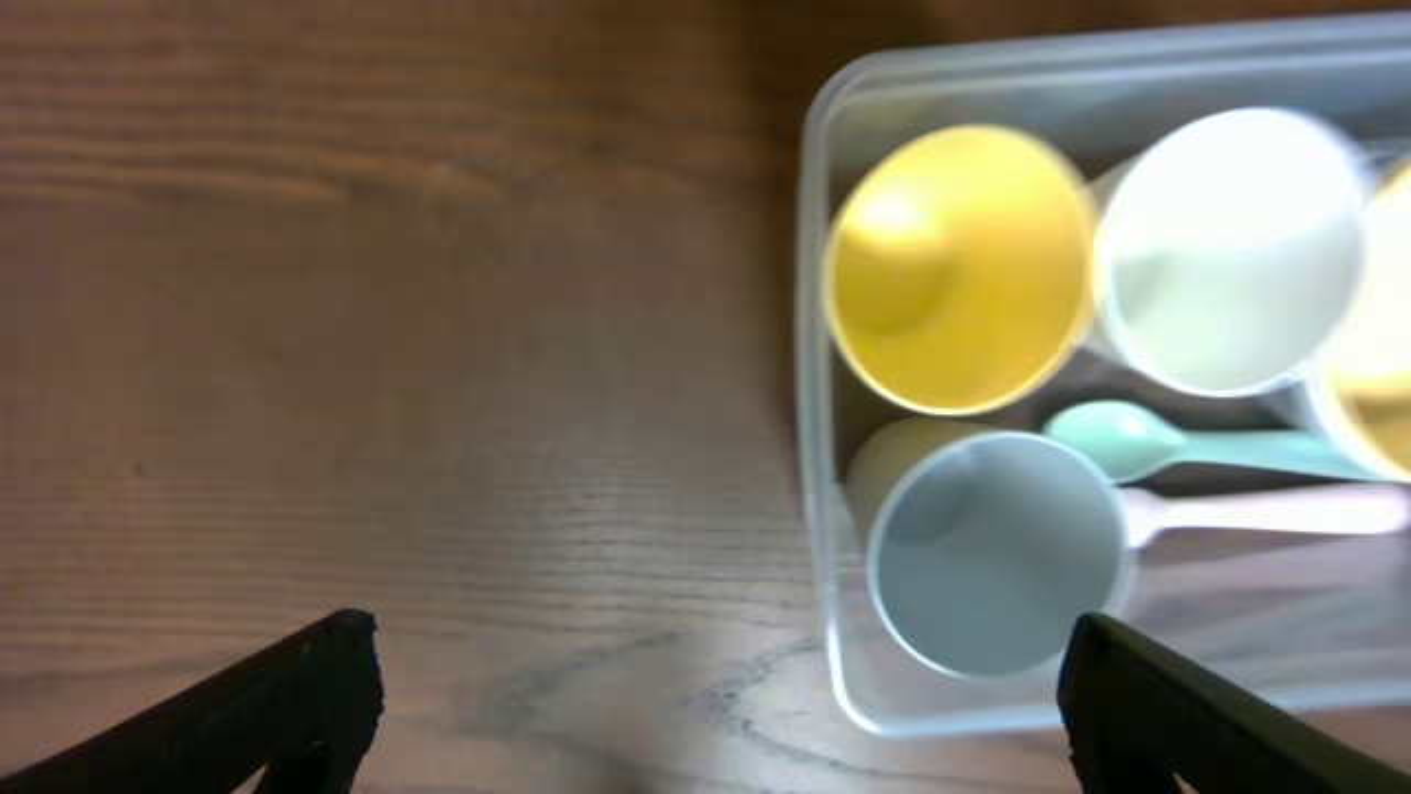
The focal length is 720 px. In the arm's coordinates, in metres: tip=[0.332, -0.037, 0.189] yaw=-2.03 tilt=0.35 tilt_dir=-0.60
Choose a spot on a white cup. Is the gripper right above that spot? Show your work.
White cup: pixel (986, 508)
Going straight down, the gripper lands at: (684, 428)
Gap right in the image ≈ 0.116 m
Gap up in the image ≈ -0.026 m
Image right, in the arm's axes = (cos(yaw), sin(yaw)) = (cos(-2.03), sin(-2.03)) = (-0.443, -0.896)
Image up, in the arm's axes = (-sin(yaw), cos(yaw)) = (0.896, -0.443)
Move = gap right · image right + gap up · image up = 0.116 · (-0.443, -0.896) + (-0.026) · (0.896, -0.443) = (-0.075, -0.092) m
Goal = tip + move = (0.332, -0.037) + (-0.075, -0.092) = (0.257, -0.129) m
Length of the move = √((-0.075)² + (-0.092)²) = 0.119 m
Lined up (within 0.02 m)? 0.119 ≥ 0.02, so no
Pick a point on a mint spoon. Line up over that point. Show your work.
Mint spoon: pixel (1114, 431)
Going straight down, the gripper lands at: (684, 428)
Gap right in the image ≈ 0.177 m
Gap up in the image ≈ 0.001 m
Image right, in the arm's axes = (cos(yaw), sin(yaw)) = (cos(-2.03), sin(-2.03)) = (-0.443, -0.896)
Image up, in the arm's axes = (-sin(yaw), cos(yaw)) = (0.896, -0.443)
Move = gap right · image right + gap up · image up = 0.177 · (-0.443, -0.896) + 0.001 · (0.896, -0.443) = (-0.078, -0.159) m
Goal = tip + move = (0.332, -0.037) + (-0.078, -0.159) = (0.254, -0.196) m
Length of the move = √((-0.078)² + (-0.159)²) = 0.177 m
Already lined up (within 0.02 m)? 0.177 ≥ 0.02, so no
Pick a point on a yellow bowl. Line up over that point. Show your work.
Yellow bowl: pixel (957, 267)
Going straight down, the gripper lands at: (684, 428)
Gap right in the image ≈ 0.098 m
Gap up in the image ≈ 0.064 m
Image right, in the arm's axes = (cos(yaw), sin(yaw)) = (cos(-2.03), sin(-2.03)) = (-0.443, -0.896)
Image up, in the arm's axes = (-sin(yaw), cos(yaw)) = (0.896, -0.443)
Move = gap right · image right + gap up · image up = 0.098 · (-0.443, -0.896) + 0.064 · (0.896, -0.443) = (0.014, -0.116) m
Goal = tip + move = (0.332, -0.037) + (0.014, -0.116) = (0.346, -0.153) m
Length of the move = √(0.014² + (-0.116)²) = 0.117 m
Already lined up (within 0.02 m)? 0.117 ≥ 0.02, so no
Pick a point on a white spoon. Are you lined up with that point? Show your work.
White spoon: pixel (1359, 508)
Going straight down, the gripper lands at: (684, 428)
Gap right in the image ≈ 0.280 m
Gap up in the image ≈ -0.030 m
Image right, in the arm's axes = (cos(yaw), sin(yaw)) = (cos(-2.03), sin(-2.03)) = (-0.443, -0.896)
Image up, in the arm's axes = (-sin(yaw), cos(yaw)) = (0.896, -0.443)
Move = gap right · image right + gap up · image up = 0.280 · (-0.443, -0.896) + (-0.030) · (0.896, -0.443) = (-0.151, -0.238) m
Goal = tip + move = (0.332, -0.037) + (-0.151, -0.238) = (0.181, -0.275) m
Length of the move = √((-0.151)² + (-0.238)²) = 0.282 m
Lined up (within 0.02 m)? 0.282 ≥ 0.02, so no
